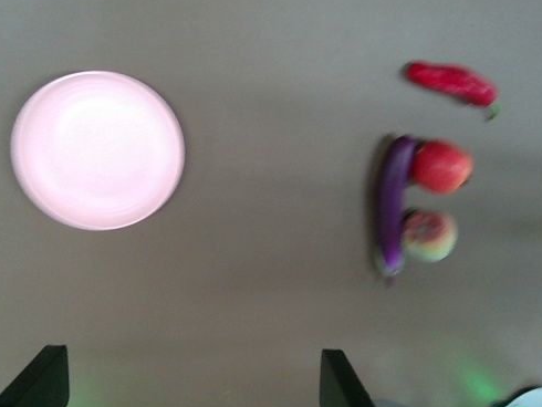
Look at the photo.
Q: If the robot kept only the right half of the image, would the red fruit at column 441, row 167 still be visible?
1: no
2: yes
A: 2
Q: If the hand sits mid-frame, which side of it, left or right, has more room to spare because of the red chili pepper at column 456, row 80?
1: left
2: right
A: 1
